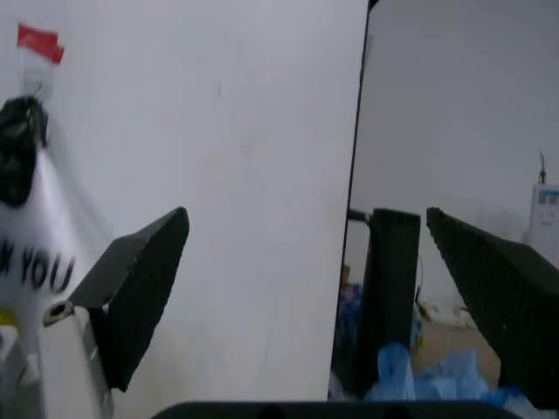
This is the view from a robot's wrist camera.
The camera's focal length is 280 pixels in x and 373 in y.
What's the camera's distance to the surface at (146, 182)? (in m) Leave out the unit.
0.442
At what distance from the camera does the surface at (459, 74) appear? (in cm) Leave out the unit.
200.1
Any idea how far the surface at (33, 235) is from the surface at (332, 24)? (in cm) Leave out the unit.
52.3
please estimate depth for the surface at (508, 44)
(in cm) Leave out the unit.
203.2
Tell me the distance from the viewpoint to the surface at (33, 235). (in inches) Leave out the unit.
14.9
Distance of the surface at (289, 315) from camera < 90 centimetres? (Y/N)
Y
